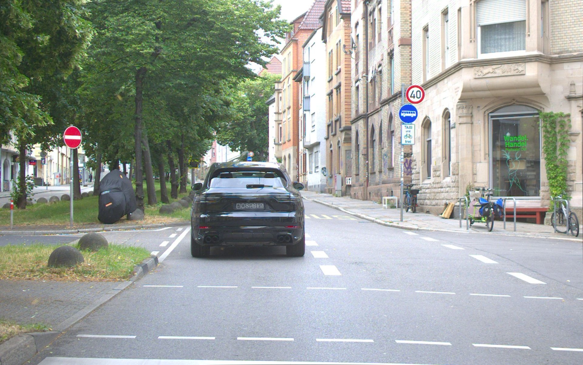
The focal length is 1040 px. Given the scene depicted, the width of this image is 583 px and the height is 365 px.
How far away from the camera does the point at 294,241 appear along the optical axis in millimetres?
17084

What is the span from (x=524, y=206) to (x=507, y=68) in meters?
4.26

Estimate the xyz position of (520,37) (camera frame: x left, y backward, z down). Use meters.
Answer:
(-7.15, -32.12, -4.33)

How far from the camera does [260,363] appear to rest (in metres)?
8.27

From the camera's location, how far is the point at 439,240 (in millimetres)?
23958

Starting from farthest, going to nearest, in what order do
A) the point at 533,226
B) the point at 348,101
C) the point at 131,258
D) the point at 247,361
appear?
1. the point at 348,101
2. the point at 533,226
3. the point at 131,258
4. the point at 247,361

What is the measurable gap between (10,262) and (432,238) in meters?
12.7

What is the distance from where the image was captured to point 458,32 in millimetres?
34515

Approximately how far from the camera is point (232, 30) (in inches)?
1128

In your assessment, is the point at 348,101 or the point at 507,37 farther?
the point at 348,101

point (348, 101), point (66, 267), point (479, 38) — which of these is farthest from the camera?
point (348, 101)

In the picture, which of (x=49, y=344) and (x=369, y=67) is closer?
(x=49, y=344)

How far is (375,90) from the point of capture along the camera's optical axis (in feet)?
186

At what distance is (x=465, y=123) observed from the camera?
33.5 meters

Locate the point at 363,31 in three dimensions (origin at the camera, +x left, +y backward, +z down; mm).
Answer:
(-4269, -60323, -8484)

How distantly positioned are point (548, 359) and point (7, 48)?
7.26m

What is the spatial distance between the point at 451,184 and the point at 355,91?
2966 centimetres

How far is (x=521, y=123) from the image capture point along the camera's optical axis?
36964 millimetres

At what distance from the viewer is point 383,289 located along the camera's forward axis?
13587 mm

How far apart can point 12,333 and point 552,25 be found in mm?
25990

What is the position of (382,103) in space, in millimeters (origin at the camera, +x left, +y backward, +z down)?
(-4895, -54754, -3924)

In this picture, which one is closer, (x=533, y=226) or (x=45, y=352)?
(x=45, y=352)

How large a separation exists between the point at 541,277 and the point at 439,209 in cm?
2118
